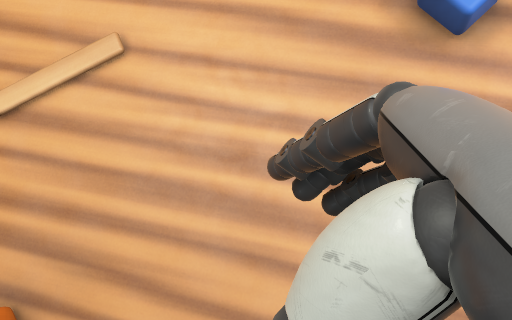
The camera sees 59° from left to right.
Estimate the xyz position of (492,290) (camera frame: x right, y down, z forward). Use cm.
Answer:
(3.1, 1.7, 5.9)

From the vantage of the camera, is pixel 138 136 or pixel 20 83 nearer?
pixel 138 136

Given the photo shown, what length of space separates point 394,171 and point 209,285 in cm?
30.8

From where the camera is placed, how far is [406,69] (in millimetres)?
388

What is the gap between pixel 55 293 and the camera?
0.403m

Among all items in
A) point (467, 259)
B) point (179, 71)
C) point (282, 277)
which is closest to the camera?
point (467, 259)

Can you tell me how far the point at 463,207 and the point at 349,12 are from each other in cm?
37.3

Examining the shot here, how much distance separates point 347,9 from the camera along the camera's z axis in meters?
0.411

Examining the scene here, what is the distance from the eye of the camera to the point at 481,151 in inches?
2.87

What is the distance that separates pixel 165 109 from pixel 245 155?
0.091 m

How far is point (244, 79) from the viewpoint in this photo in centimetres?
41.5

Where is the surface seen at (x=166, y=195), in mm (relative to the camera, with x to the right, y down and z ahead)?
(-80, 32, 404)

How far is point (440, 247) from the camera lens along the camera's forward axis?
0.071m

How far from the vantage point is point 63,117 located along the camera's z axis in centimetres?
44.2

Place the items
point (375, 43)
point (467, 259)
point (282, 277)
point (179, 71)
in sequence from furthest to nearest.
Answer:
point (179, 71), point (375, 43), point (282, 277), point (467, 259)

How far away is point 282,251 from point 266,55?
0.178 metres

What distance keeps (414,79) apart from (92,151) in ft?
0.984

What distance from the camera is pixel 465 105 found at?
8.8cm

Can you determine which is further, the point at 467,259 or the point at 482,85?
the point at 482,85

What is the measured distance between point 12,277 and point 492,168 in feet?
1.462

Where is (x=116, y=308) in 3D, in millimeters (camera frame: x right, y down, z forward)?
(-121, 128, 390)

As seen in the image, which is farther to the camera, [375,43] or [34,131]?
[34,131]

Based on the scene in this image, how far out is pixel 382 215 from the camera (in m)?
0.076
